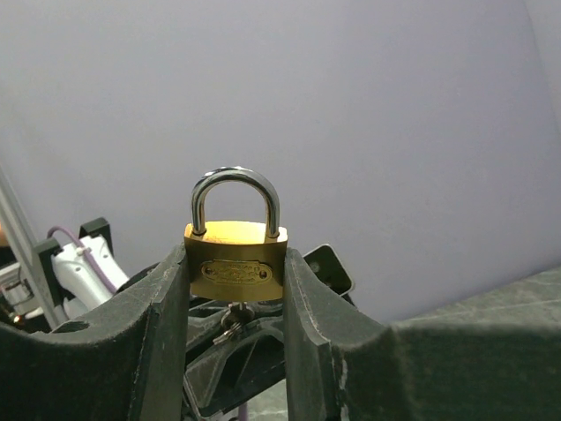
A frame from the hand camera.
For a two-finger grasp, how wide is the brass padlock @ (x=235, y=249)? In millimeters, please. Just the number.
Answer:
37
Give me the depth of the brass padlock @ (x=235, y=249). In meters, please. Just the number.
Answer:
0.133
